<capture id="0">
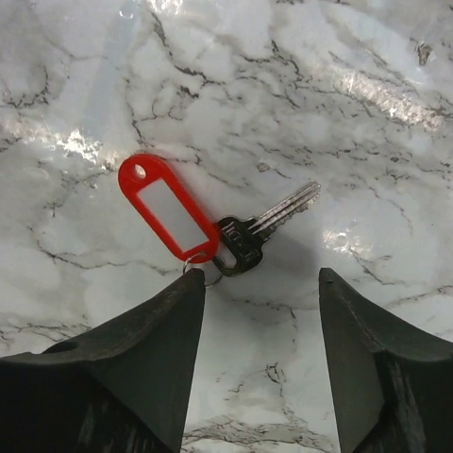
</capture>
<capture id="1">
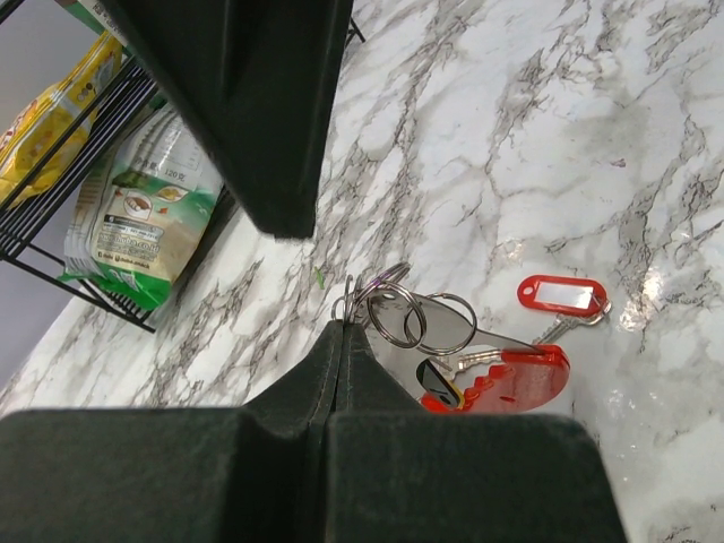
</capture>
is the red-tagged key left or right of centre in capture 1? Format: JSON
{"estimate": "right"}
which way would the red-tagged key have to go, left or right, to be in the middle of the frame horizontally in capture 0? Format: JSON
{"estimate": "right"}
